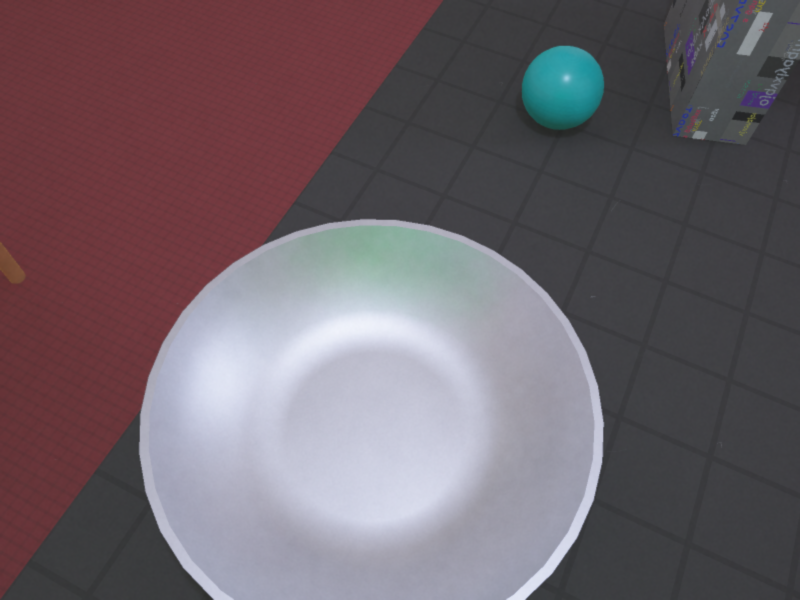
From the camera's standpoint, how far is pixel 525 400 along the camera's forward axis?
26.4cm

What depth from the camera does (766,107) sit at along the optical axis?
334 mm

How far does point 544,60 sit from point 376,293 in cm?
14.4

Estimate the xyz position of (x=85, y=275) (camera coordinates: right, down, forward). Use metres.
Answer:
(-0.578, -0.045, 1.278)

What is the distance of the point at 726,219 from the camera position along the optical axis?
1.084 feet

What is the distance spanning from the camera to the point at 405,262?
285mm

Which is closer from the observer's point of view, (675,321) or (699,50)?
(675,321)

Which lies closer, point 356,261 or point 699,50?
point 356,261

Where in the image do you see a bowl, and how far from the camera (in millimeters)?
[371,422], 267 millimeters

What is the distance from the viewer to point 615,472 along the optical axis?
26.4 centimetres

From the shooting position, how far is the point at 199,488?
9.33 inches

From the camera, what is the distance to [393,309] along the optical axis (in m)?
0.289

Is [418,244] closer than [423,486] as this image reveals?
No

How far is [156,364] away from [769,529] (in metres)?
0.229

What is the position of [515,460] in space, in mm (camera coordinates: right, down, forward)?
(42, 59, 255)

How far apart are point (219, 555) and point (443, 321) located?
0.123 meters

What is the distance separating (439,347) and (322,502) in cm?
7.7

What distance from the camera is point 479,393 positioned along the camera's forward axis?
27.4 centimetres
